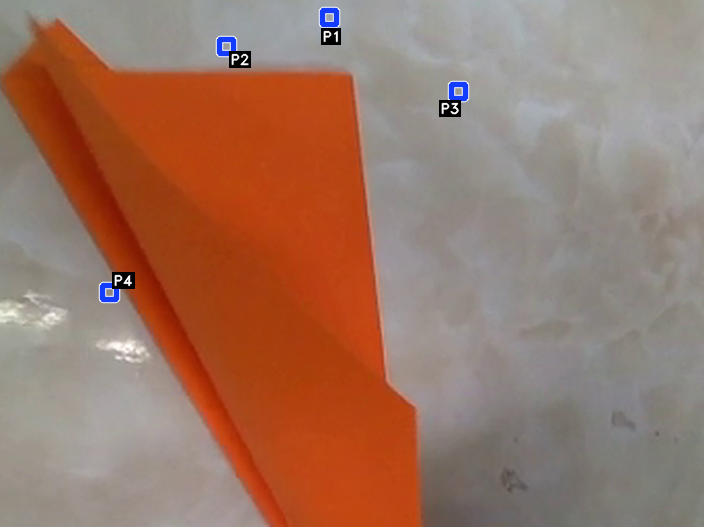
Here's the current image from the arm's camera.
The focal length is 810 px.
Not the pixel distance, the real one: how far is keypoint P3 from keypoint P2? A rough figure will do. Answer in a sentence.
My estimate is 7 centimeters.
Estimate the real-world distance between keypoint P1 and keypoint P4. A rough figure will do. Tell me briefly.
Approximately 8 centimeters.
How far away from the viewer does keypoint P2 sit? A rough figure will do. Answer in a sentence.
Its depth is about 18 centimeters.
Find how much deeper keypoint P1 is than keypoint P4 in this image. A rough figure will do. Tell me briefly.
Just about 3 centimeters.
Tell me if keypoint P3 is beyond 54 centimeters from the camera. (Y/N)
N.
